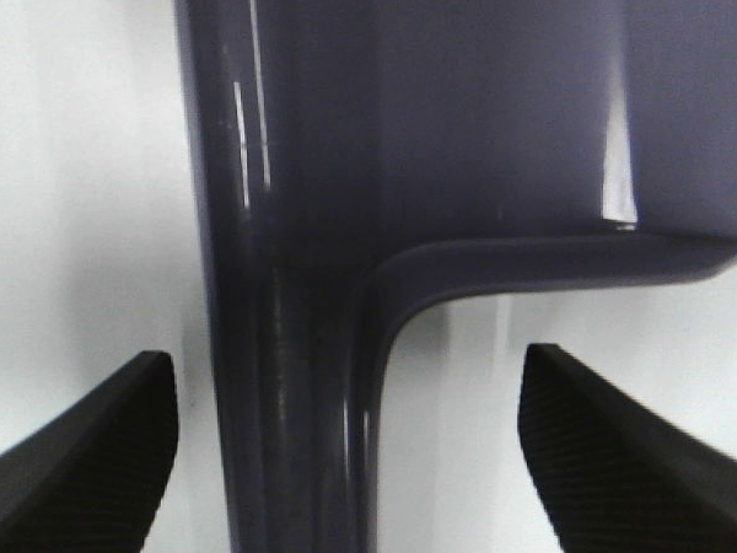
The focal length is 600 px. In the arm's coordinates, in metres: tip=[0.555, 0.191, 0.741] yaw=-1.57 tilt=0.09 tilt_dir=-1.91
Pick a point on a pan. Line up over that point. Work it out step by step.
Pan: pixel (421, 124)
Going straight down, the gripper lands at: (338, 348)
Error right in the picture ≈ 0.015 m
Error up in the picture ≈ 0.049 m
Picture right, in the arm's axes = (cos(yaw), sin(yaw)) = (cos(-1.57), sin(-1.57)) = (0.001, -1.000)
Picture up, in the arm's axes = (-sin(yaw), cos(yaw)) = (1.000, 0.001)
Move = error right · picture right + error up · picture up = 0.015 · (0.001, -1.000) + 0.049 · (1.000, 0.001) = (0.049, -0.015) m
New position = tip + move = (0.555, 0.191) + (0.049, -0.015) = (0.604, 0.176) m
Distance to move = √(0.049² + (-0.015)²) = 0.051 m
Lined up before the move (within 0.02 m)? 0.051 ≥ 0.02, so no
